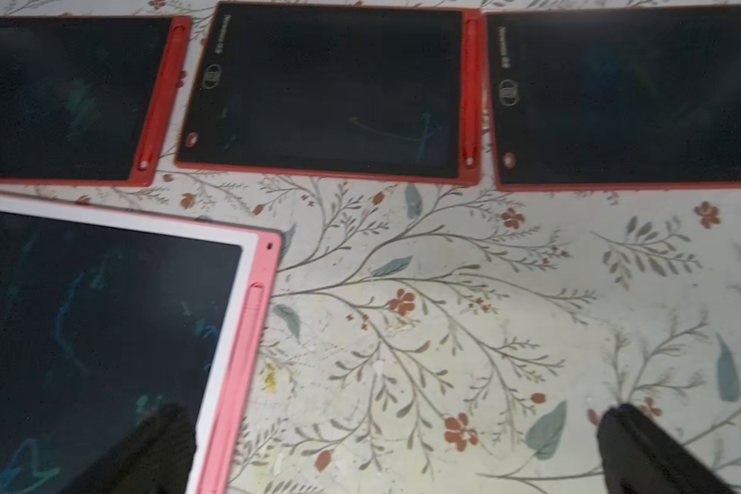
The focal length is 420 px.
| the pink stylus side relative to gripper (left/right) | Left |
| measured fingertip distance to the pink-and-white writing tablet | 0.287 m |
| the pink stylus approach depth from the gripper tips | 0.109 m |
